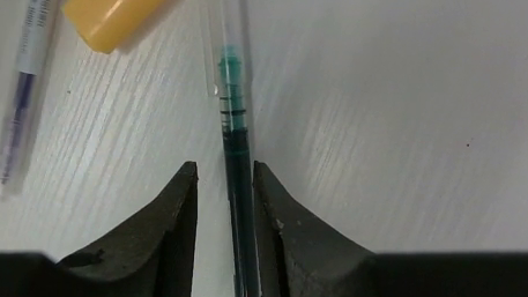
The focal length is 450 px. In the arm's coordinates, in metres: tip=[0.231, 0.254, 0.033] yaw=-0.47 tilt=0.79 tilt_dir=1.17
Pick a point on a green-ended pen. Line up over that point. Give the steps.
Green-ended pen: pixel (233, 111)
Spot straight below the gripper: (227, 163)
Gap right in the image ≈ 0.002 m
Gap up in the image ≈ 0.020 m
Image right, in the arm's axes = (cos(yaw), sin(yaw)) = (cos(-0.47), sin(-0.47)) = (0.892, -0.453)
Image up, in the arm's axes = (-sin(yaw), cos(yaw)) = (0.453, 0.892)
Move = gap right · image right + gap up · image up = 0.002 · (0.892, -0.453) + 0.020 · (0.453, 0.892) = (0.011, 0.017) m
Goal = tip + move = (0.231, 0.254) + (0.011, 0.017) = (0.242, 0.271) m
Distance to move = √(0.011² + 0.017²) = 0.02025 m
Lined up before moving (within 0.02 m)? 0.02025 ≥ 0.02, so no
